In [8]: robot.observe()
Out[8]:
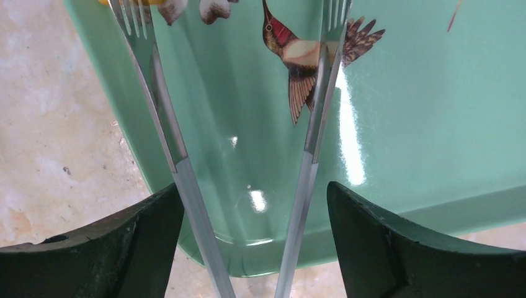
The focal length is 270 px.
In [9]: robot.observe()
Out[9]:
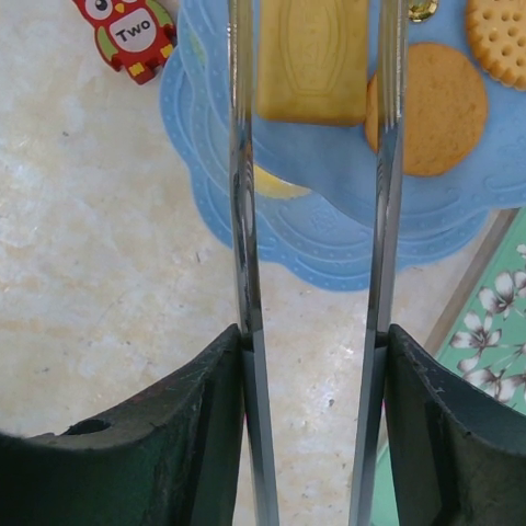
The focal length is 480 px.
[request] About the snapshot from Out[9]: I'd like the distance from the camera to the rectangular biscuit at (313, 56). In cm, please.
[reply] 15.2 cm
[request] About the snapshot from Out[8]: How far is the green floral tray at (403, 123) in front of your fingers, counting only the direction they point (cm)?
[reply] 2.5 cm
